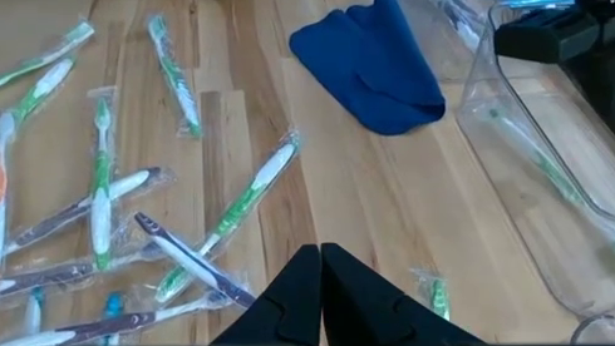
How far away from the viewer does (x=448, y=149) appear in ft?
1.276

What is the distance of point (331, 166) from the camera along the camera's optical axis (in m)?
0.366

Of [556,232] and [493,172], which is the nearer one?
[556,232]

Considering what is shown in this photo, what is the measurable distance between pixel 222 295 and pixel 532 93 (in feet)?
1.266

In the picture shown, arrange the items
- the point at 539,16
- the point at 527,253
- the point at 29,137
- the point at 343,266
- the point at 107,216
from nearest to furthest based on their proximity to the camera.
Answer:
the point at 343,266 < the point at 539,16 < the point at 107,216 < the point at 527,253 < the point at 29,137

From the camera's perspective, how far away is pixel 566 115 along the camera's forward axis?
0.431 meters

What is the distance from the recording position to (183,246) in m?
0.280

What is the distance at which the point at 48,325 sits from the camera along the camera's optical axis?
0.257 m

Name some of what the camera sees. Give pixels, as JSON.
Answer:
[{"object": "clear bin", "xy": [580, 245]}]

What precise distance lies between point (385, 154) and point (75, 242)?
0.881 ft

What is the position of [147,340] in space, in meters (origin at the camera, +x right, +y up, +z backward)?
(-0.105, -0.110, -0.257)

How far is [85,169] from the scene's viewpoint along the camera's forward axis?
339 mm

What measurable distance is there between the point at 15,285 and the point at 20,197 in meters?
0.084

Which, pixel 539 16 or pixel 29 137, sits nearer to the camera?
pixel 539 16

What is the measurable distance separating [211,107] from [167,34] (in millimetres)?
133

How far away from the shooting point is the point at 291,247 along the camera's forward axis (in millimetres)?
312

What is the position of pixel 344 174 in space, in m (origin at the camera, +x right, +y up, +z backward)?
(0.032, -0.002, -0.361)

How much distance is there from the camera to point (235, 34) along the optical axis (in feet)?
1.559
